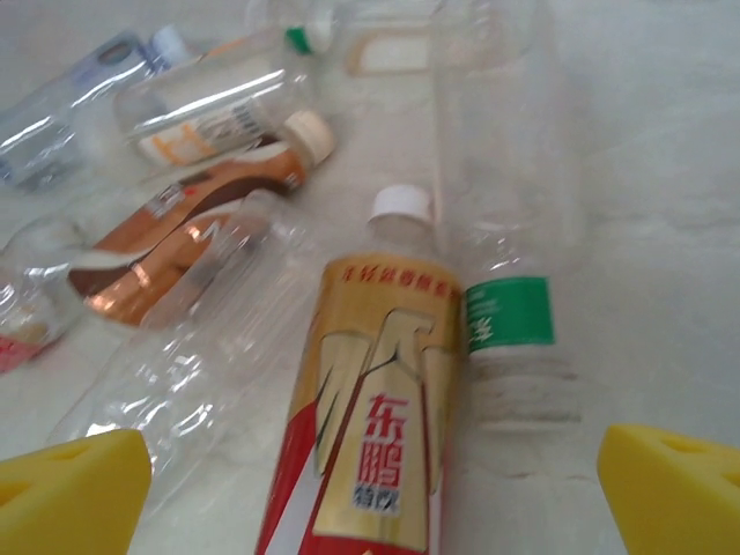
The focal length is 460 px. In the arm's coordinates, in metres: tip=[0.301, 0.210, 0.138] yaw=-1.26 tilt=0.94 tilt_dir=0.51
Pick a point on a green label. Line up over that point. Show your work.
Green label: at (509, 324)
Going straight down, the gripper lands at: (425, 470)
Offset right in the picture: about 0.034 m
Offset up in the picture: about 0.051 m
Picture right, in the arm's axes = (cos(yaw), sin(yaw)) = (cos(-1.26), sin(-1.26)) = (0.306, -0.952)
Picture up, in the arm's axes = (-sin(yaw), cos(yaw)) = (0.952, 0.306)
Move = offset right * picture right + offset up * picture up = 0.034 * (0.306, -0.952) + 0.051 * (0.952, 0.306) = (0.059, -0.017) m
Goal = tip + move = (0.301, 0.210) + (0.059, -0.017) = (0.360, 0.193) m
Distance to move = sqrt(0.059^2 + (-0.017)^2) = 0.061 m
Lined up before moving (within 0.02 m)? 0.061 >= 0.02, so no
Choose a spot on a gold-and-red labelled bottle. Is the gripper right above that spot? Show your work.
Gold-and-red labelled bottle: at (376, 405)
Going straight down, the gripper lands at: (425, 470)
Offset right in the picture: about -0.014 m
Offset up in the picture: about 0.021 m
Picture right, in the arm's axes = (cos(yaw), sin(yaw)) = (cos(-1.26), sin(-1.26)) = (0.306, -0.952)
Picture up, in the arm's axes = (-sin(yaw), cos(yaw)) = (0.952, 0.306)
Move = offset right * picture right + offset up * picture up = -0.014 * (0.306, -0.952) + 0.021 * (0.952, 0.306) = (0.016, 0.020) m
Goal = tip + move = (0.301, 0.210) + (0.016, 0.020) = (0.317, 0.230) m
Distance to move = sqrt(0.016^2 + 0.020^2) = 0.026 m
Lined up (within 0.02 m)? 0.026 >= 0.02, so no
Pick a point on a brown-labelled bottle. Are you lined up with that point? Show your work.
Brown-labelled bottle: at (197, 226)
Going straight down, the gripper lands at: (425, 470)
Offset right in the picture: about -0.112 m
Offset up in the picture: about 0.120 m
Picture right, in the arm's axes = (cos(yaw), sin(yaw)) = (cos(-1.26), sin(-1.26)) = (0.306, -0.952)
Picture up, in the arm's axes = (-sin(yaw), cos(yaw)) = (0.952, 0.306)
Move = offset right * picture right + offset up * picture up = -0.112 * (0.306, -0.952) + 0.120 * (0.952, 0.306) = (0.080, 0.143) m
Goal = tip + move = (0.301, 0.210) + (0.080, 0.143) = (0.381, 0.353) m
Distance to move = sqrt(0.080^2 + 0.143^2) = 0.164 m
Lined up (within 0.02 m)? 0.164 >= 0.02, so no
